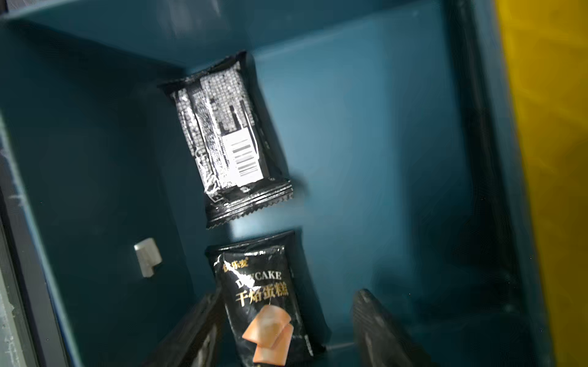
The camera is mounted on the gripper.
In the image, to point at the printed black foil packet at pixel <270, 305>, up or down for the end effector?
[1] up [2] down
[2] down
In the image, to point at the barcode-side black foil packet at pixel <229, 140>, up or down for the end effector?
[1] up [2] down
[1] up
How much more must the gripper move forward for its fingers to be level with the printed black foil packet at pixel <270, 305> (inches)?
0.5 in
Where does the printed black foil packet at pixel <270, 305> sit laterally compared with the fingertips (inches)?
left by 0.4 in
Does the barcode-side black foil packet at pixel <229, 140> appear on the left or right relative to the tool tip?
[1] left [2] right
[1] left
